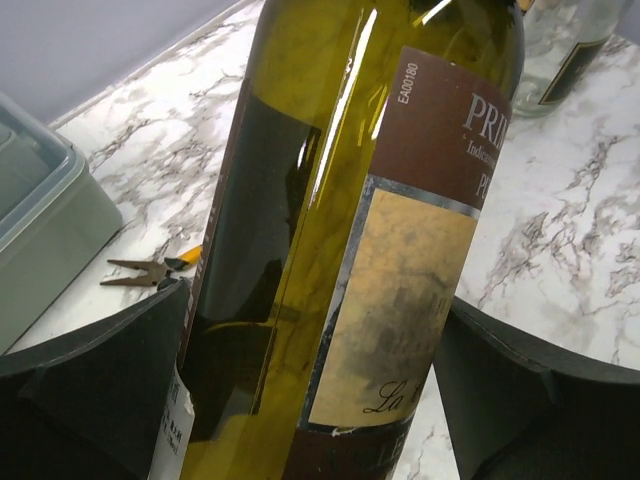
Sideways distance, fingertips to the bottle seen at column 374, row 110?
1.7 centimetres right
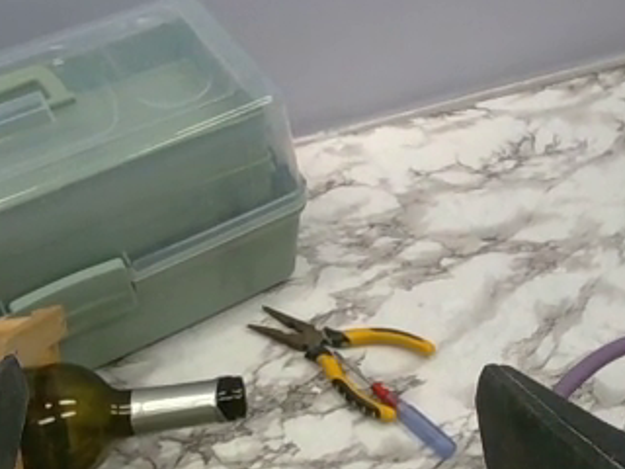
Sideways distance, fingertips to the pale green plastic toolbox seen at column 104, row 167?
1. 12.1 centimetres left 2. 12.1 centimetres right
1. 12.1 centimetres left
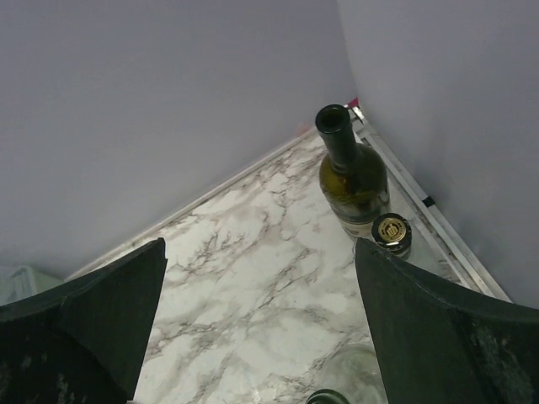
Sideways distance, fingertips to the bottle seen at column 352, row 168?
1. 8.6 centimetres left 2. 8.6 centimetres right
2. 8.6 centimetres right
